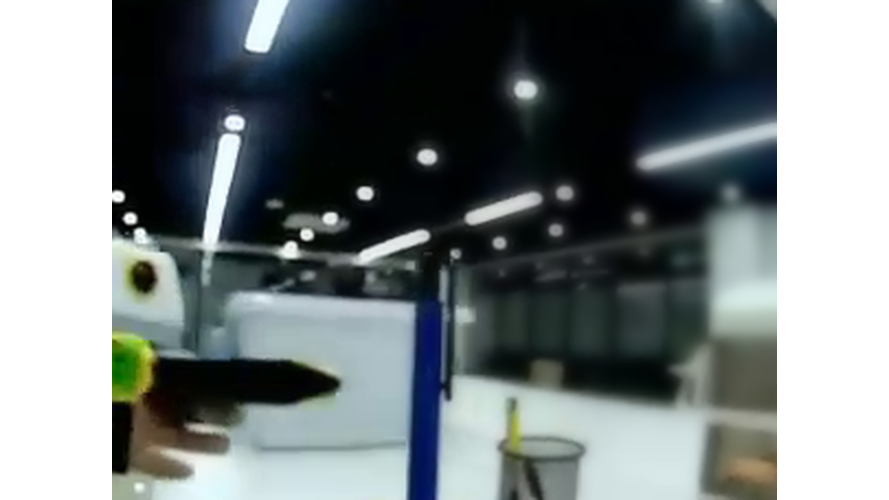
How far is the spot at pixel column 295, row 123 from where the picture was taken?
About 3.97 m.
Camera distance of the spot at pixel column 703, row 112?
3.36 m, roughly.
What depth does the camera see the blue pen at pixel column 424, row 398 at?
Looks like 0.11 m.
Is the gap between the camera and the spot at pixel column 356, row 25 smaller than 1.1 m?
no
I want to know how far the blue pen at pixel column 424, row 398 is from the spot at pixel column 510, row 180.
The distance is about 5.22 m.
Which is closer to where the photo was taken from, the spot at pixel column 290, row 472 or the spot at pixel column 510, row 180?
The spot at pixel column 290, row 472 is closest.
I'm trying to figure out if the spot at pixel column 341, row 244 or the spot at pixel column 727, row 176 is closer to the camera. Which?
The spot at pixel column 727, row 176 is closer to the camera.
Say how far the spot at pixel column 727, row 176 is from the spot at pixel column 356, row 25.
4.13 m or so.
